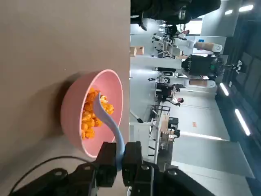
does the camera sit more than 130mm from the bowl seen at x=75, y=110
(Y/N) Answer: Y
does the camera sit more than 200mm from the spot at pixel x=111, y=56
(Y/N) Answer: Y
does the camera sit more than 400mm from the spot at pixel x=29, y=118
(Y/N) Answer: N
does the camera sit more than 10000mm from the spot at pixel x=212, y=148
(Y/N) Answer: N
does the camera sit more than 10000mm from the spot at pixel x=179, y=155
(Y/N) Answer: N
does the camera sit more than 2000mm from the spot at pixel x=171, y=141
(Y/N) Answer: Y
